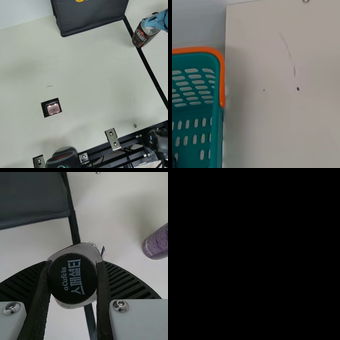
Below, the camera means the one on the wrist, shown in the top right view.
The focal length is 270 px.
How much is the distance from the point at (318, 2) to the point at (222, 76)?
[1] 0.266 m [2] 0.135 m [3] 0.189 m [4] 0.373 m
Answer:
1
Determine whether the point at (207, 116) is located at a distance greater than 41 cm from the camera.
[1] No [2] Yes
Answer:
2
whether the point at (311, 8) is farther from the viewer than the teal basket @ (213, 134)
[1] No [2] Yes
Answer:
2
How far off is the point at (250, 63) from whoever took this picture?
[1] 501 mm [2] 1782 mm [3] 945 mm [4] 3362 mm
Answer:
1
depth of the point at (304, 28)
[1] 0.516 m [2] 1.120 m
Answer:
1
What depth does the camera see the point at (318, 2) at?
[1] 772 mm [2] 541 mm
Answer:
2
